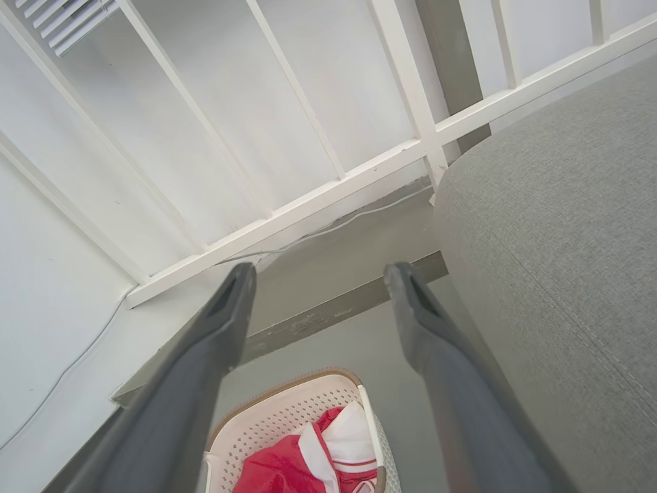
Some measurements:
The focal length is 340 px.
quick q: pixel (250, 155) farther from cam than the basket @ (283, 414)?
Yes.

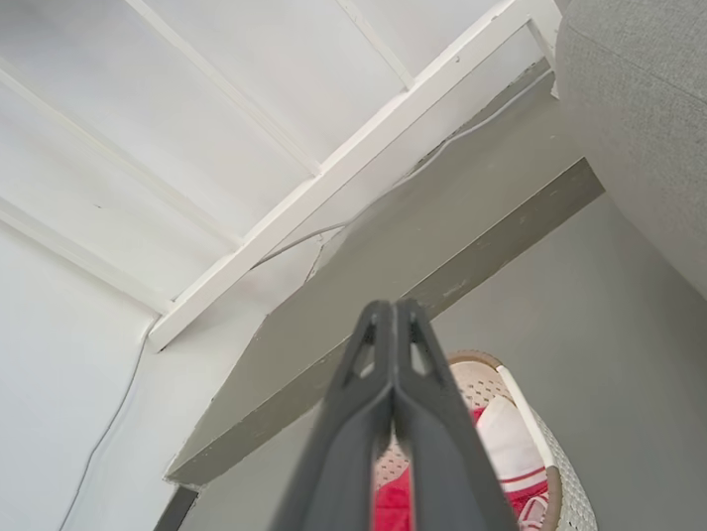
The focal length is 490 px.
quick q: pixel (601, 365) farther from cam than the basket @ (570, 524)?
Yes.

